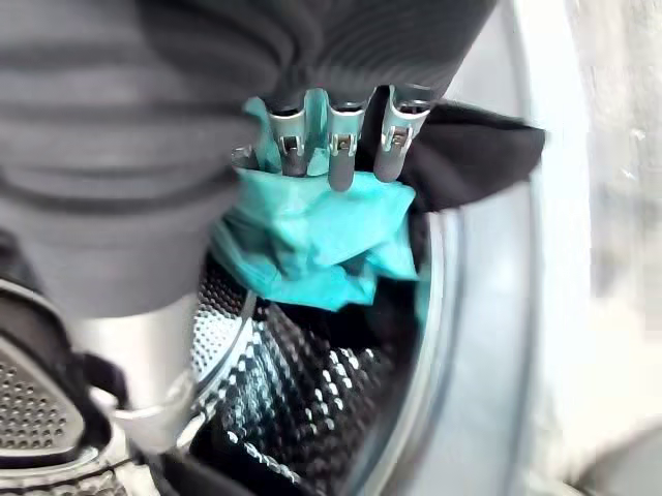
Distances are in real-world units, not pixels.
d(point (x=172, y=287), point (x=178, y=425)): 2.0 inches
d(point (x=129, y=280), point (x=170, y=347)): 0.9 inches
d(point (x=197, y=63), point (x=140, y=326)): 1.9 inches
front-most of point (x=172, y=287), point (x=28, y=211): point (x=28, y=211)
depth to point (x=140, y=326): 2.5 inches
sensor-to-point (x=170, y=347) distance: 2.9 inches
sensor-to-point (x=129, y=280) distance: 2.2 inches
